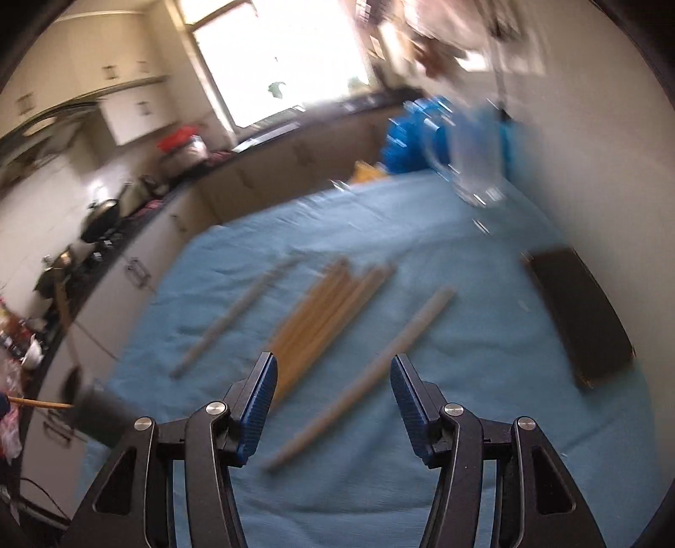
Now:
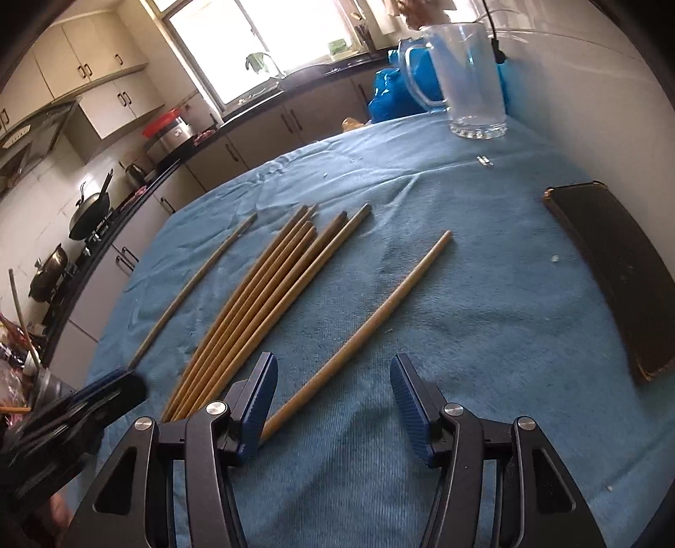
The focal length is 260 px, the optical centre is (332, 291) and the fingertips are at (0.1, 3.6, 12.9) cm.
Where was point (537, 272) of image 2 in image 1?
[513, 315]
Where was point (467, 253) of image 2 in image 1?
[466, 301]
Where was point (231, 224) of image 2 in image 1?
[269, 258]
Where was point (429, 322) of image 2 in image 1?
[435, 348]
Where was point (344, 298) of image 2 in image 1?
[379, 332]
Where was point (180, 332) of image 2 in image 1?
[234, 349]
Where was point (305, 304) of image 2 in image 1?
[347, 337]
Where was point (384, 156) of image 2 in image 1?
[403, 214]
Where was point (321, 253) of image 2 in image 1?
[361, 297]
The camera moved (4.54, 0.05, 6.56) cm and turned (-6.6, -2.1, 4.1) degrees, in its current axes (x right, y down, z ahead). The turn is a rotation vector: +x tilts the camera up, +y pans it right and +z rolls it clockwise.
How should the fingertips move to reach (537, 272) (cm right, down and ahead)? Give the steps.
In image 1: (513, 315)
Lens distortion: too large to triangulate
Estimated depth ≈ 11.9 cm
Right of the camera ≈ 12.3 cm
Down from the camera ≈ -1.1 cm
Offset = (right, down, depth) - fingertips = (12.3, -1.1, 11.9) - (0.1, 3.6, 12.9) = (12.2, -4.7, -1.0) cm
If I closed now, would that point be between the fingertips? no
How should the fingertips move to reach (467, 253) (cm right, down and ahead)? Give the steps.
In image 1: (466, 301)
Lens distortion: too large to triangulate
Estimated depth ≈ 14.8 cm
Right of the camera ≈ 8.6 cm
Down from the camera ≈ -2.4 cm
Offset = (right, down, depth) - fingertips = (8.6, -2.4, 14.8) - (0.1, 3.6, 12.9) = (8.5, -6.0, 1.9) cm
If I closed now, would that point be between the fingertips? no
